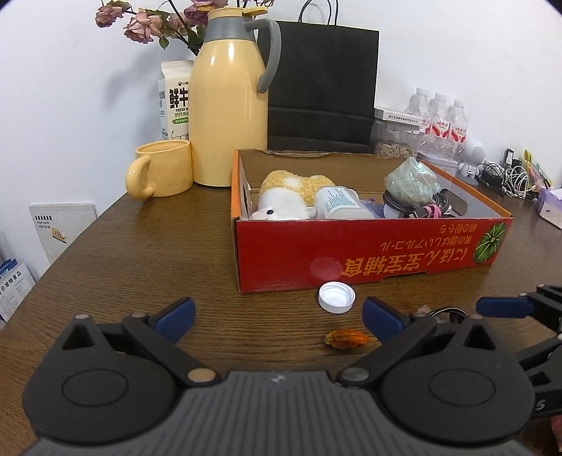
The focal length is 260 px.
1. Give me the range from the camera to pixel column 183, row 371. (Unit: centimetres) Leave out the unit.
6.0
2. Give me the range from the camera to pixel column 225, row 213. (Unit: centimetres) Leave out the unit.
34.7
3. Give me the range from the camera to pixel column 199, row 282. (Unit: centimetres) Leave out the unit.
22.9
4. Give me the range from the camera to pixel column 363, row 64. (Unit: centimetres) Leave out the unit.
43.4
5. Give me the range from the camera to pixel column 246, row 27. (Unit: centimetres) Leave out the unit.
31.8
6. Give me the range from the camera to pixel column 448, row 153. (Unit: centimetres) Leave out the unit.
57.6
